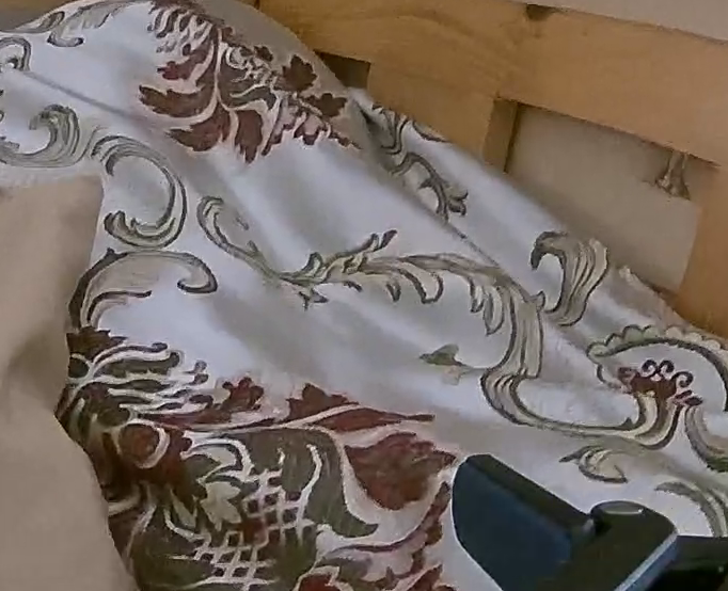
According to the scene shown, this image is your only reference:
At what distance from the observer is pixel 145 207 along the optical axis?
1.210ft

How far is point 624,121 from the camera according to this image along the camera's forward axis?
0.374 metres

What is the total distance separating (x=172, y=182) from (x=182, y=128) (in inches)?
2.24

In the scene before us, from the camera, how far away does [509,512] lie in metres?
0.112

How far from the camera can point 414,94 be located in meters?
0.490

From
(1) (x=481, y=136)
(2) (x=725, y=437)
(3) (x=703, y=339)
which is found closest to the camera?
(2) (x=725, y=437)

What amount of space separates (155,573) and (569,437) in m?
0.126

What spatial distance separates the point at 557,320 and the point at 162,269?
0.577ft

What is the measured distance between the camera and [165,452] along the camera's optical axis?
0.760 ft

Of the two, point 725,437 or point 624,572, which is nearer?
point 624,572

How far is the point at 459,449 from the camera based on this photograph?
21.2 cm

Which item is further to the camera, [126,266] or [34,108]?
[34,108]

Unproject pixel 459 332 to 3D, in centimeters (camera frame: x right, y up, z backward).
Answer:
(3.9, -1.5, -32.4)

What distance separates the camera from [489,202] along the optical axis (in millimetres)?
413

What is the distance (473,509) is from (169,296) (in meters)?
0.225

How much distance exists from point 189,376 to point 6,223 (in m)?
0.115

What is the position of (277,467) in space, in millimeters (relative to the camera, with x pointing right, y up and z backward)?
(-24, -49, -222)

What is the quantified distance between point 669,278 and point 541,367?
10.9cm

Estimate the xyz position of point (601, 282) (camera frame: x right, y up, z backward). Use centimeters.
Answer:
(10.6, 0.5, -34.3)

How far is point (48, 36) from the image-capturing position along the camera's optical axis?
18.87 inches

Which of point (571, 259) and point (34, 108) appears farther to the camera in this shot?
point (34, 108)

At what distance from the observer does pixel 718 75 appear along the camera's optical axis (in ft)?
1.087

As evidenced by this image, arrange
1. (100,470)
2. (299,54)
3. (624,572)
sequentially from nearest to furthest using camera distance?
(624,572)
(100,470)
(299,54)
